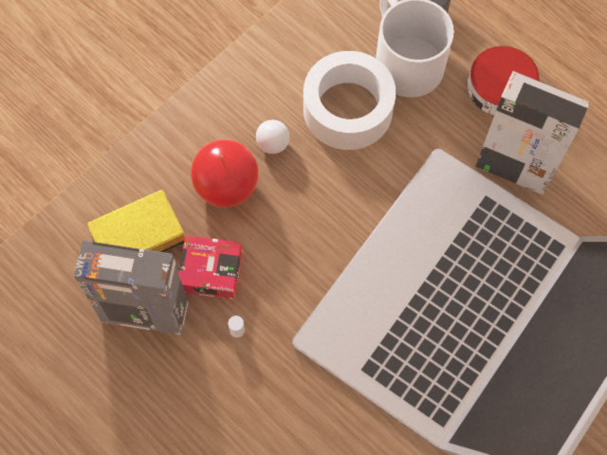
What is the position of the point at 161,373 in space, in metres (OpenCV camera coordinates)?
(-0.161, 0.165, 1.220)

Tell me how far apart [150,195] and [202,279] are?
0.123 meters

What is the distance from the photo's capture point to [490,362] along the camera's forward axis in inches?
47.81

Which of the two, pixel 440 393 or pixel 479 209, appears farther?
pixel 479 209

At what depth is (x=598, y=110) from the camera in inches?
83.17

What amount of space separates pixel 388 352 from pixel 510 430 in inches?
6.92

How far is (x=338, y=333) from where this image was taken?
4.022 feet

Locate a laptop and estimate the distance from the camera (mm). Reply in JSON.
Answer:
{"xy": [470, 318], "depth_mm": 1232}

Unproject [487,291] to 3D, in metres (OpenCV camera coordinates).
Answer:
(0.213, 0.074, 1.244)

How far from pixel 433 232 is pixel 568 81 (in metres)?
0.986

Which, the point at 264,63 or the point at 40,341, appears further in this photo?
the point at 264,63

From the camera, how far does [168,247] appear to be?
4.163 feet

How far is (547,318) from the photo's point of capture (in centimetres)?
120.0

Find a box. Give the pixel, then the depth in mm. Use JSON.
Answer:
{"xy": [530, 133], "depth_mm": 1186}

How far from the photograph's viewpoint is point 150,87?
2.125m

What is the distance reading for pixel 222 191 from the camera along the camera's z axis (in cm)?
123.8

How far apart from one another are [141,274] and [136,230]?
17.6 centimetres

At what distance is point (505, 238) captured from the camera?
4.159 ft

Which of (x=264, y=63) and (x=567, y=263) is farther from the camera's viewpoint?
(x=264, y=63)
